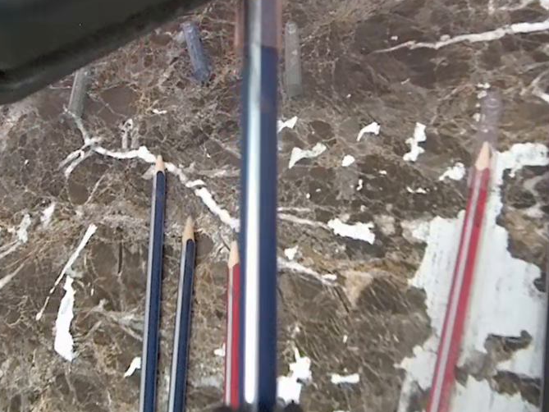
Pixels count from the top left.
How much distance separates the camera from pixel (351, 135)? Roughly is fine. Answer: ~0.28 m
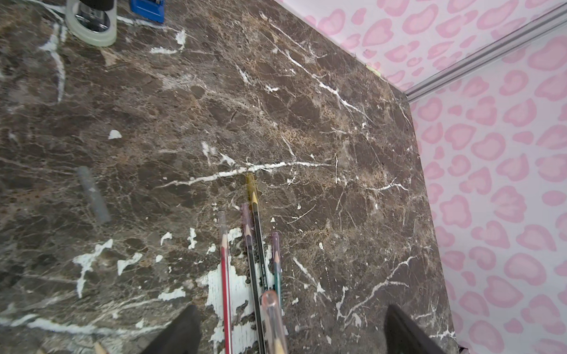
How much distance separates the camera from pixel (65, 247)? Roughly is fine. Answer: ~0.18 m
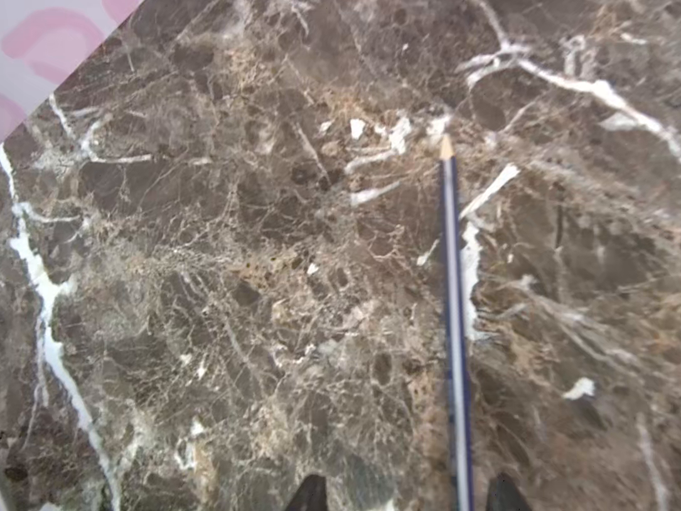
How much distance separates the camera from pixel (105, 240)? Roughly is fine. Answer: ~0.24 m
